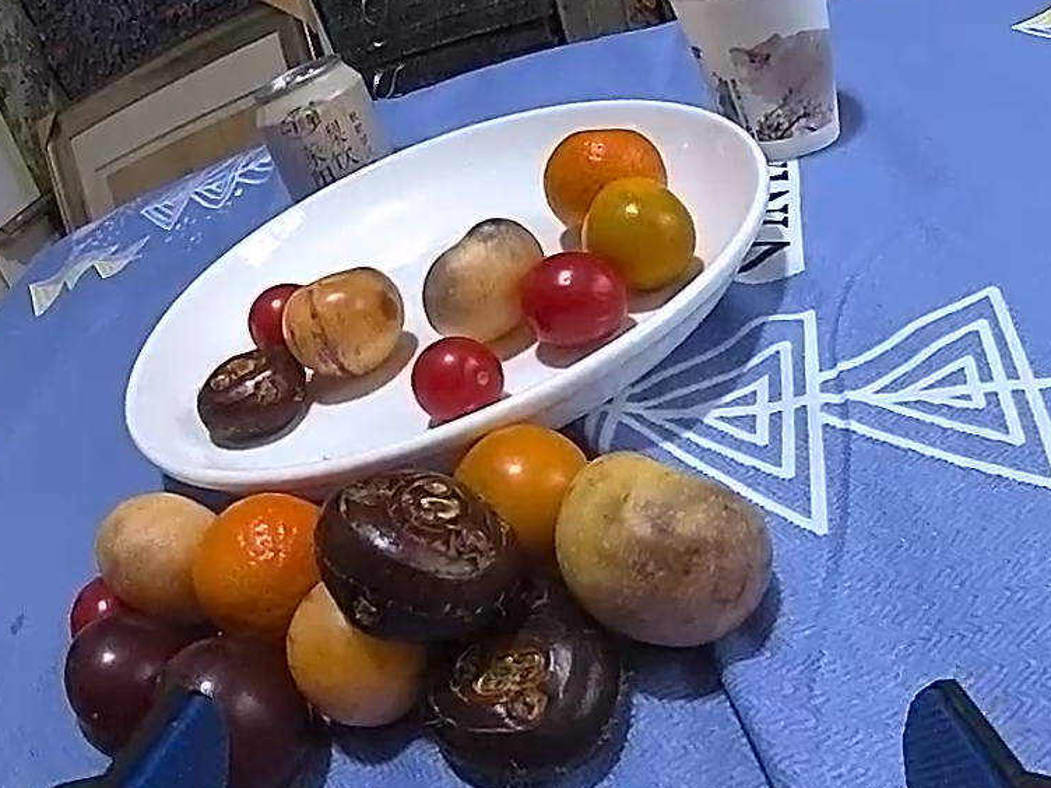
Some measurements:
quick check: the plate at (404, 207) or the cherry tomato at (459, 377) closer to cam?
The cherry tomato.
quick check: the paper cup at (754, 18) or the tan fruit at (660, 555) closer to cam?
The tan fruit.
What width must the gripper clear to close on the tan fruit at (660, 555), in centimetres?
Approximately 4.4 centimetres.
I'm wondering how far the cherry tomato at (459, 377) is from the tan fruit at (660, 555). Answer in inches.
Approximately 4.3 inches.
